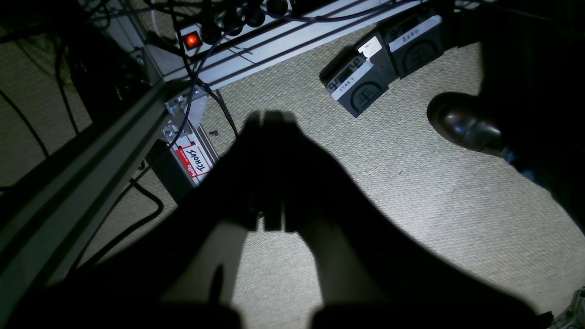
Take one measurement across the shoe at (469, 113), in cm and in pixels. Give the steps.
True size ≈ 10.0 cm
Opposite edges: (461, 146), (474, 96)
Size in pixels = √((474 − 461)² + (146 − 96)²) = 52 px
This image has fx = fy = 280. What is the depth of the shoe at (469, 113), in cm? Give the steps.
Distance from the camera = focal length × true size / size in pixels = 280 × 10.0 / 52 = 53.8 cm
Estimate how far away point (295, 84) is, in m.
0.521
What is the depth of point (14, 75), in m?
0.478
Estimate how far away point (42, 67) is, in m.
0.472
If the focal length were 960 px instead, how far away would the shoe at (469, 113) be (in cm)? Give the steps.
Distance from the camera = focal length × true size / size in pixels = 960 × 10.0 / 52 = 184.6 cm
